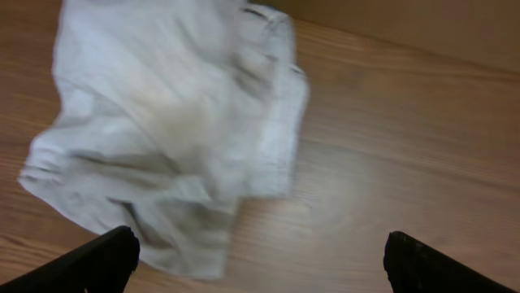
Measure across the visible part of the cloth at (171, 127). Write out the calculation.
Actual size: about 27.0 cm
Endpoints: (61, 100), (294, 158)
Apparent size = sqrt((294 - 61)^2 + (158 - 100)^2) = 240 px
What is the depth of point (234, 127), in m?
0.276
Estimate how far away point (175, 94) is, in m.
0.268
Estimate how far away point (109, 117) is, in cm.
26.3
